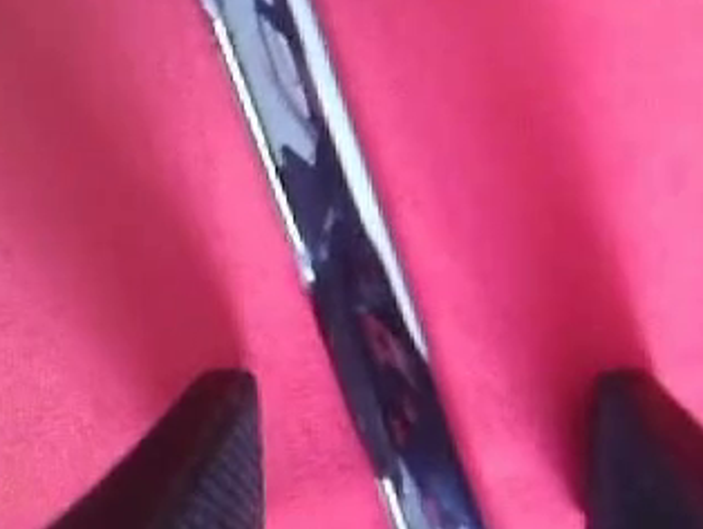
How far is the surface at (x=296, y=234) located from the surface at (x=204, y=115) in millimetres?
15 millimetres.
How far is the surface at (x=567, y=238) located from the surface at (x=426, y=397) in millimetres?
23 millimetres.
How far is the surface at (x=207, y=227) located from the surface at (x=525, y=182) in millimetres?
33 millimetres.
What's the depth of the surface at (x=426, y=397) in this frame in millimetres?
121 millimetres.
